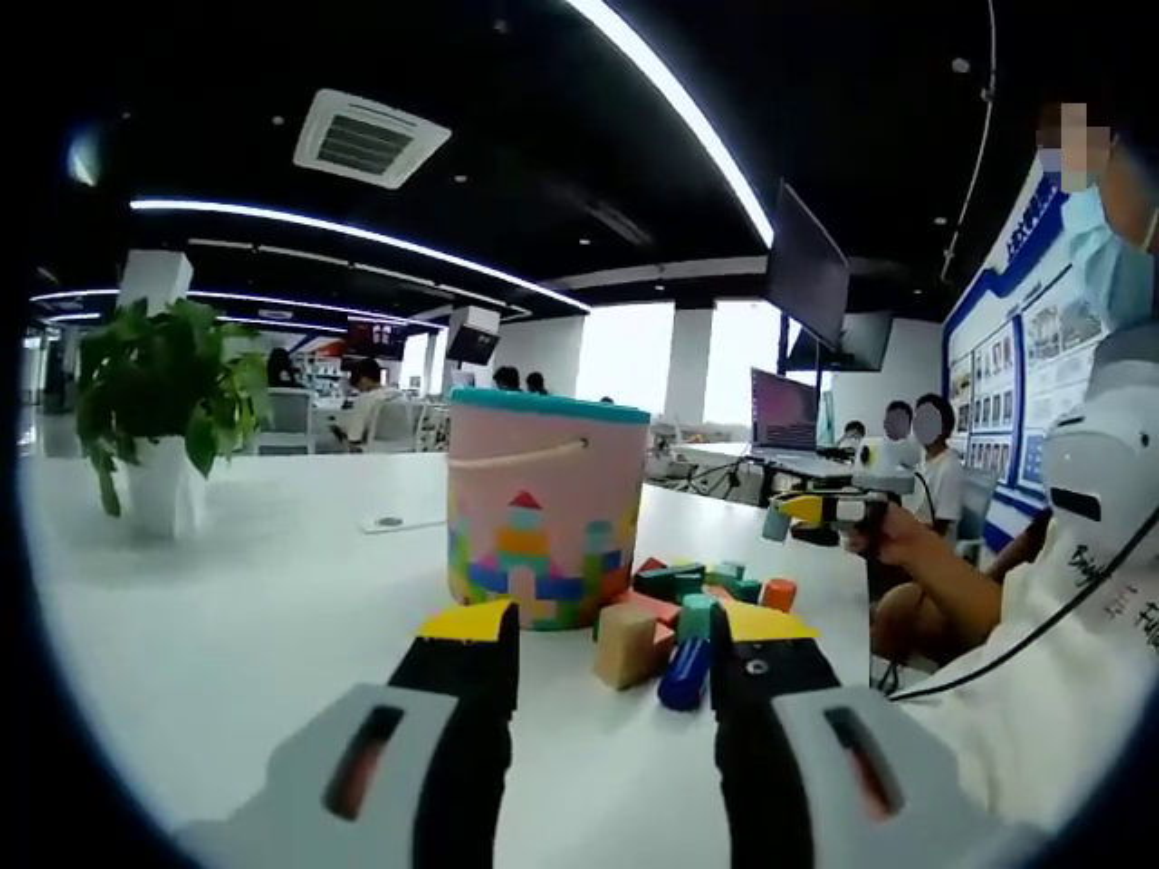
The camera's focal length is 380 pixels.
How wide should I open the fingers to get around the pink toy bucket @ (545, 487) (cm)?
16 cm wide.
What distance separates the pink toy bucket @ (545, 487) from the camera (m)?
0.29 m from the camera.
